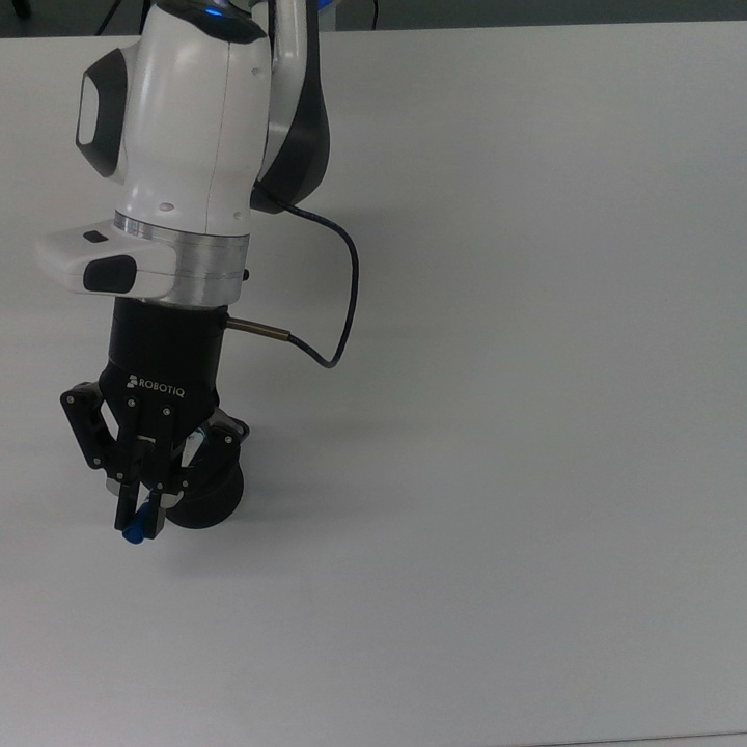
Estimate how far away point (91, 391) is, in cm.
64.6
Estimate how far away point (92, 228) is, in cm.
58.1
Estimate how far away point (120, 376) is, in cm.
63.2
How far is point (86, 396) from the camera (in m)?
0.648
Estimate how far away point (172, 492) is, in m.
0.653
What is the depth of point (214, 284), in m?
0.588
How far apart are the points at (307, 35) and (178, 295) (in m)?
0.235
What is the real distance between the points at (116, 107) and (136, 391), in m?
0.187
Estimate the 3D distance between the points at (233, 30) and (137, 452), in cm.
29.8
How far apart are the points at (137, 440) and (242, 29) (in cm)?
28.4
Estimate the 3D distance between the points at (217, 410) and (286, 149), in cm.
19.4
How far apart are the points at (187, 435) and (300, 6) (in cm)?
32.0
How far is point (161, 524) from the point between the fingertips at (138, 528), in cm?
2.3
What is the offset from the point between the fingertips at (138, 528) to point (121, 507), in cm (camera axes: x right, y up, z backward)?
-0.9, 1.7, 1.4
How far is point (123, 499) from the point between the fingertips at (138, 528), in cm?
3.0
